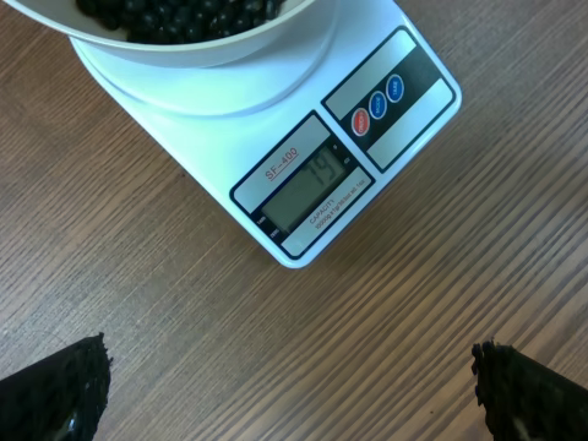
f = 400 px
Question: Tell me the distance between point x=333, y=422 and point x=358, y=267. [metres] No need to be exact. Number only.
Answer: 0.10

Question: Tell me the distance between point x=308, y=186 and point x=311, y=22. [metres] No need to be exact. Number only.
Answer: 0.09

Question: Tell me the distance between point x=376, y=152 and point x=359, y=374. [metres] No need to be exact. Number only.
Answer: 0.14

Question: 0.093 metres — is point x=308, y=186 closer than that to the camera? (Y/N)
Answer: N

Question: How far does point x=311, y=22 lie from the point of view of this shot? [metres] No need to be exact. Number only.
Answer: 0.21

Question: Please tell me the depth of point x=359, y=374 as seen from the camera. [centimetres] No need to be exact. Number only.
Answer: 25

